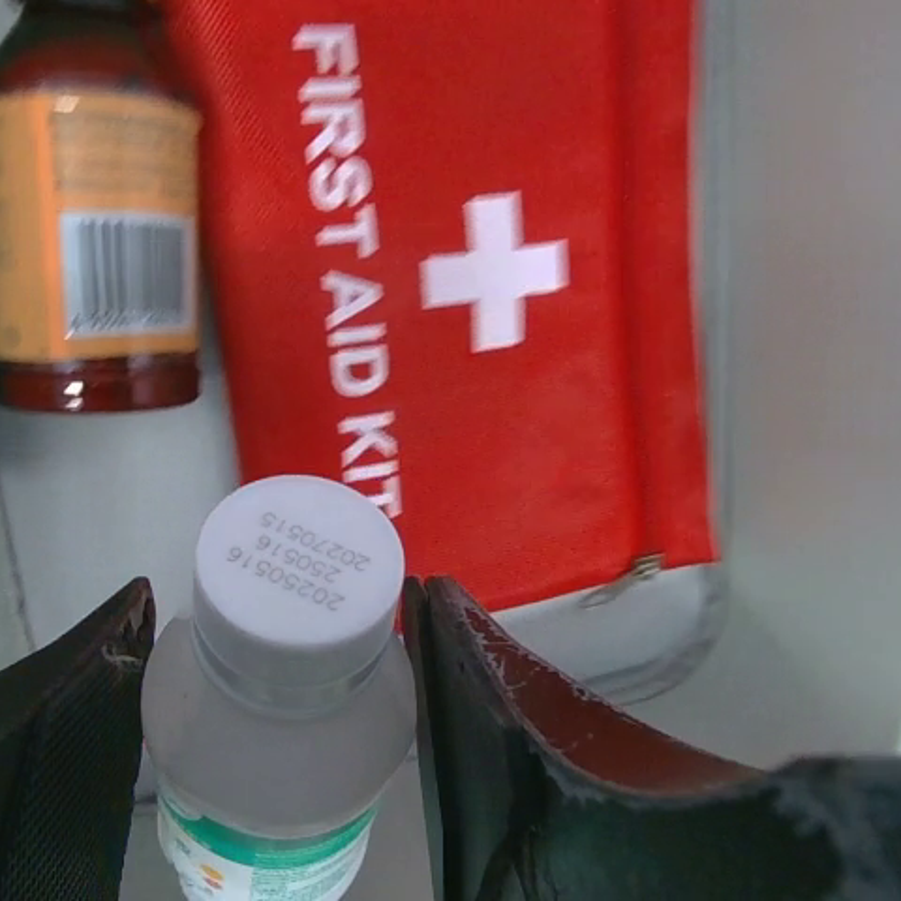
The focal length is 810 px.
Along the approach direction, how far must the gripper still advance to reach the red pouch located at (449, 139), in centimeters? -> 10 cm
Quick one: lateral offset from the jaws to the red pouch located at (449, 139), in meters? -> 0.03 m to the right
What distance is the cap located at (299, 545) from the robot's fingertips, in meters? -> 0.04 m
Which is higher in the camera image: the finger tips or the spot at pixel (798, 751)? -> the finger tips
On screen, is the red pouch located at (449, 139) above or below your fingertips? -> above
